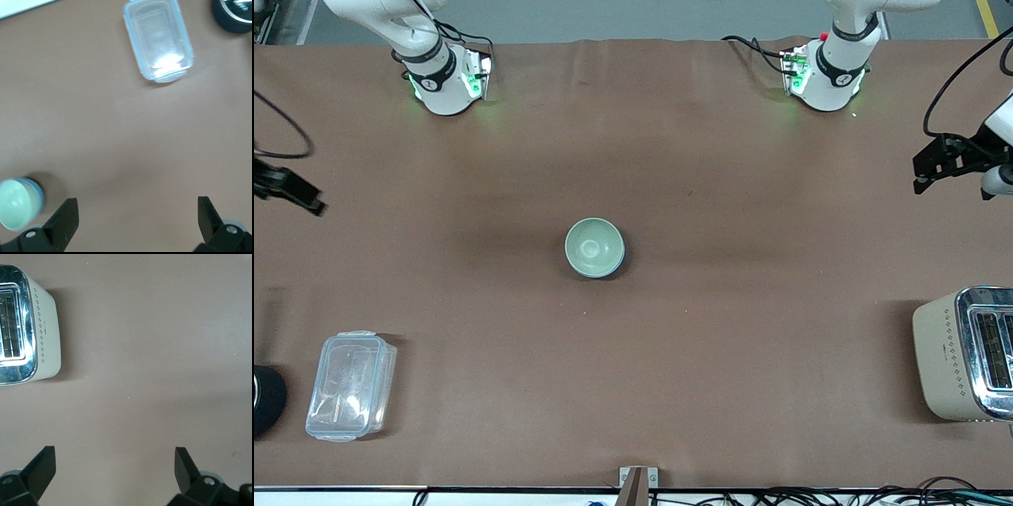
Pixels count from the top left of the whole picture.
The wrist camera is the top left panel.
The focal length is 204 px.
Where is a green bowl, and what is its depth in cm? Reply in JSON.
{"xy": [13, 203], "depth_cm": 58.3}
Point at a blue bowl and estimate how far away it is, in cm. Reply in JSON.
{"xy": [35, 185], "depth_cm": 58.1}
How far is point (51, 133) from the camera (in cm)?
60.6
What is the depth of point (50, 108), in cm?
59.9
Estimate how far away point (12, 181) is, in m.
0.556
